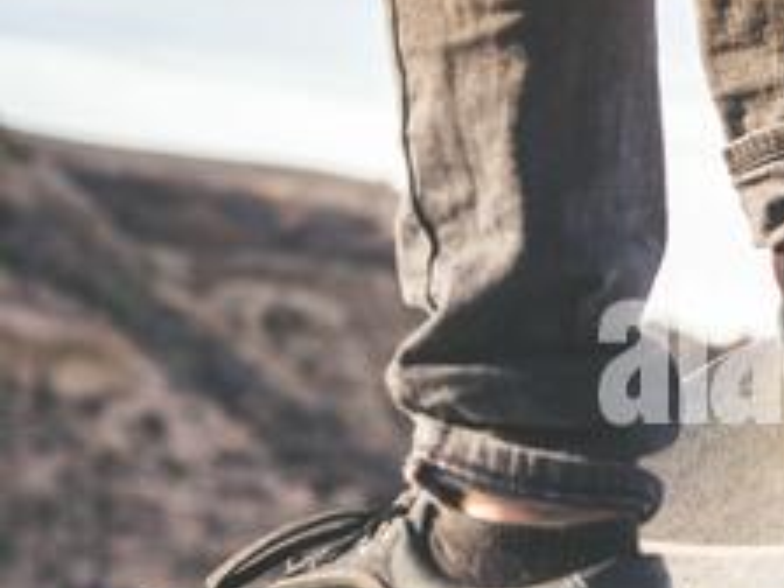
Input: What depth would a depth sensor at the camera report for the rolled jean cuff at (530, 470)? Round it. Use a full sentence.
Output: The camera's distance to the rolled jean cuff at (530, 470) comes out to 1.7 m.
